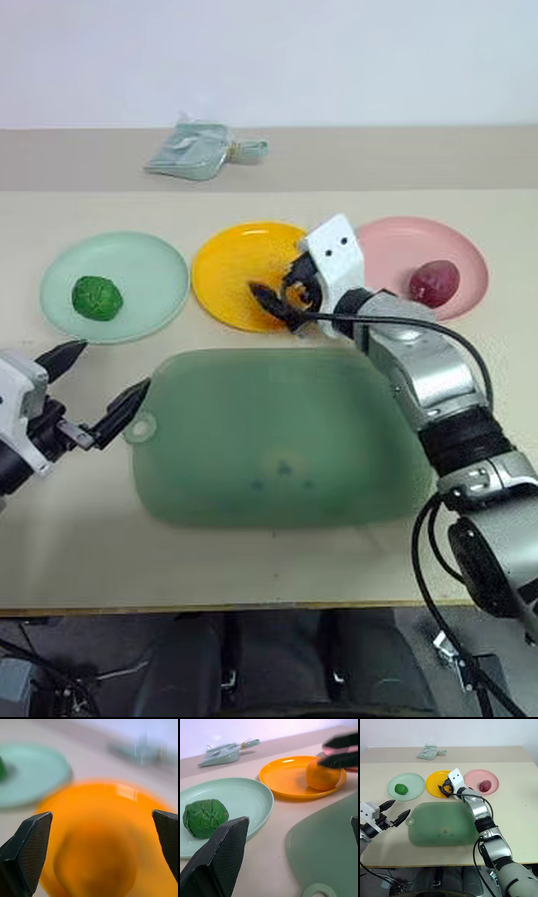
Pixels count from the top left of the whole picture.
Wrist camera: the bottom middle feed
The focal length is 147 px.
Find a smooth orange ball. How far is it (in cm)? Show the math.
Location: (322, 775)
Endpoints: (306, 768), (338, 784)
Span in pixels = sqrt((338 - 306)^2 + (784 - 768)^2) = 36 px
Actual span ≈ 7.1 cm
Depth = focal length * actual span / span in pixels = 147 * 7.1 / 36 = 29.0 cm
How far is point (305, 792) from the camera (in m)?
0.302
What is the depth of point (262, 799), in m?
0.280
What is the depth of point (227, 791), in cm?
31.1
